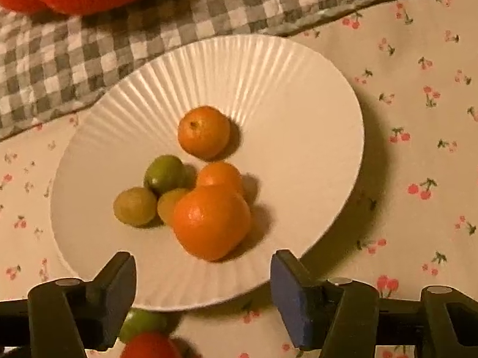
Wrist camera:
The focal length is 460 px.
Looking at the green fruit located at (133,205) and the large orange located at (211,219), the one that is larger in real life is the large orange.
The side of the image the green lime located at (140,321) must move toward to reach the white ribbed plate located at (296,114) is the right.
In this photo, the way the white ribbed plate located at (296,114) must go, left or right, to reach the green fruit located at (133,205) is left.
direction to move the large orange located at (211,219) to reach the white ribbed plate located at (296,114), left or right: right
